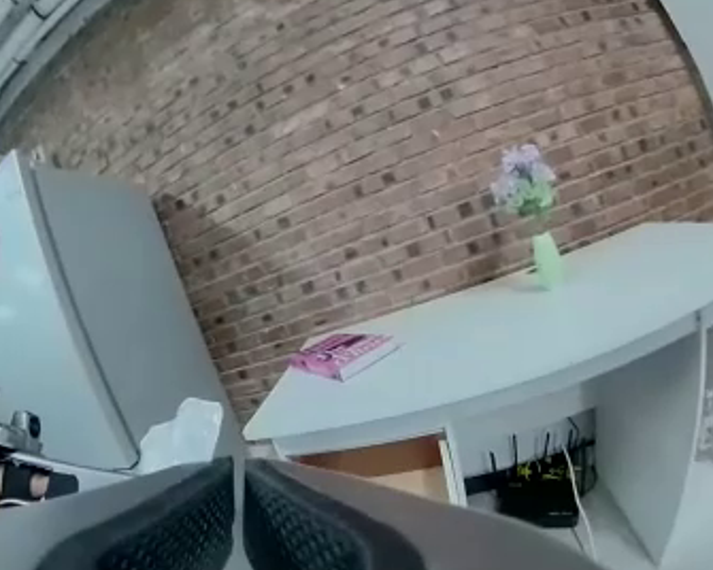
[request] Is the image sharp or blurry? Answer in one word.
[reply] Blurry
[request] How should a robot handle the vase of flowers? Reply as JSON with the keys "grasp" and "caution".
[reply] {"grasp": "hold the vase gently around its body and keep it upright", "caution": "avoid crushing the flowers or tipping the vase over"}
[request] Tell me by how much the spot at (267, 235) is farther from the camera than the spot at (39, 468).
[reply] 40.2 inches
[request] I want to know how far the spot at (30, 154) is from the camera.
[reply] 42.7 inches
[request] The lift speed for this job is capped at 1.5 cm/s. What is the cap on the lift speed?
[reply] 1.5 cm/s
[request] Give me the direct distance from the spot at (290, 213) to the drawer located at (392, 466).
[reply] 33.5 inches
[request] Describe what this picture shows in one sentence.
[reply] A gripper's view of a white desk against a brick wall, with a pink book and a vase of flowers on top and a black device with antennas on a shelf below.
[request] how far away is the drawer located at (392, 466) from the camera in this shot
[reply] 25.5 inches
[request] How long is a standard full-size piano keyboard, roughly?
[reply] About 1.2 metres
